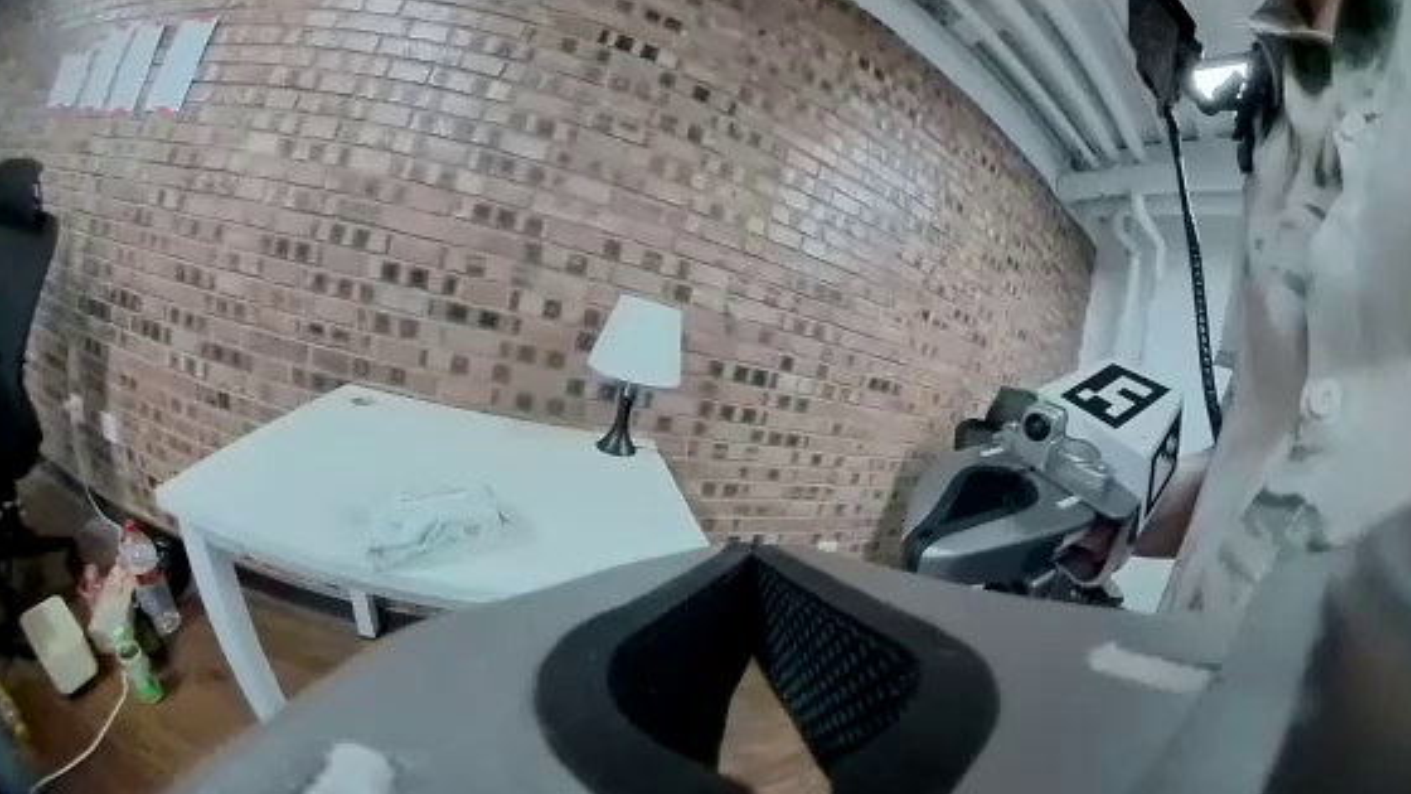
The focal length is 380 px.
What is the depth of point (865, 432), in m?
1.31
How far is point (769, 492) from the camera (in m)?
1.18
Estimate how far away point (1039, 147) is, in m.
1.54
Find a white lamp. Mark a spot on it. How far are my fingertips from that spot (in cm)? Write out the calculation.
Where the fingertips would meet: pixel (766, 538), depth ≈ 11.0 cm
White lamp: pixel (641, 341), depth ≈ 78.1 cm
Ahead = object depth − fingertip depth = 78.1 − 11.0 = 67.1 cm
Right of the fingertips ≈ -21.5 cm
Down from the fingertips ≈ -9.9 cm
Straight-line distance = √(ahead² + right² + down²) = √(67.1² + (-21.5)² + (-9.9)²) = 71.2 cm
